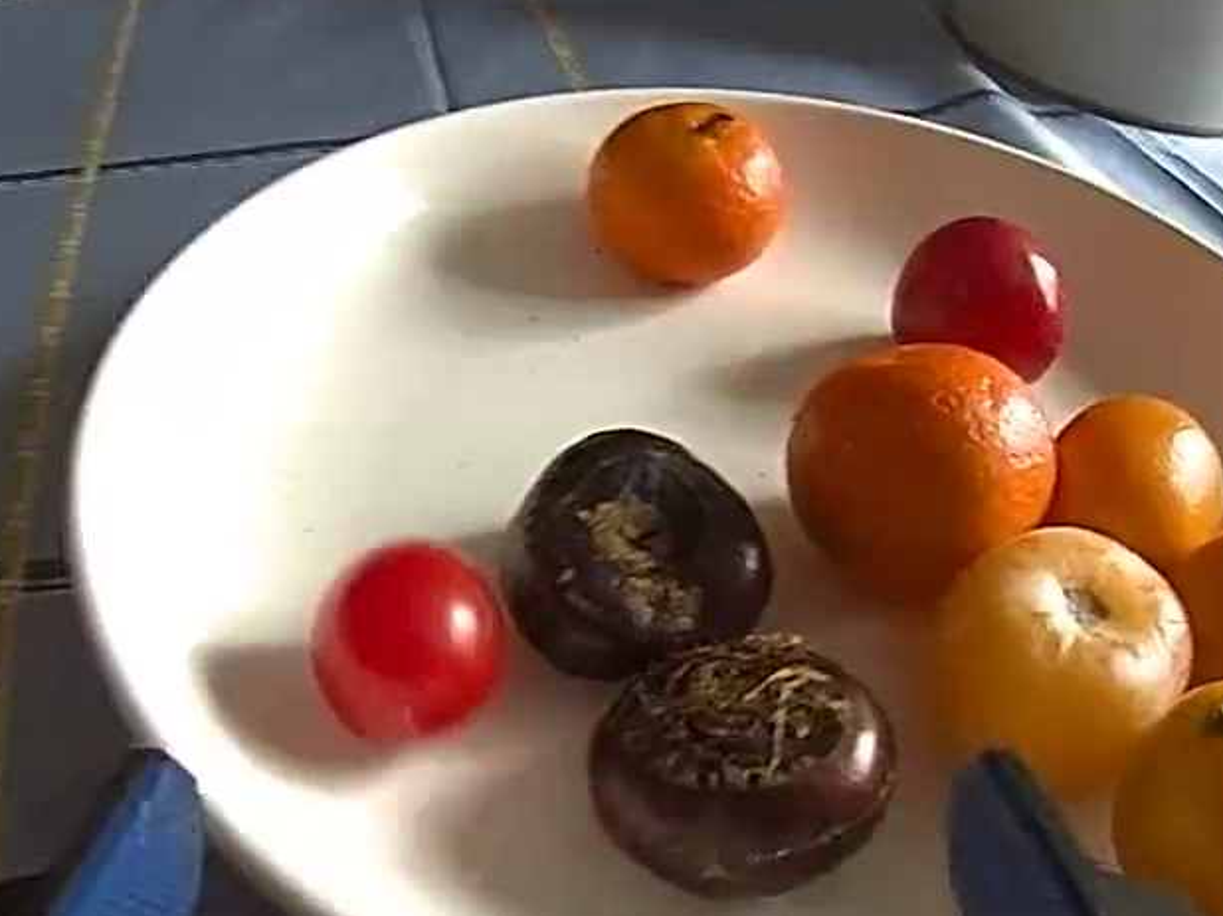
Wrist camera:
Between the small red tomato at <406, 634> and the white oval plate, the one lying at greater depth is the white oval plate.
Looking through the camera, the separate orange at <911, 446> is about 18.8 centimetres away.
The true width of the small red tomato at <406, 634> is 2.9 centimetres.
The small red tomato at <406, 634> and the white oval plate at <373, 347> are 10.2 centimetres apart.
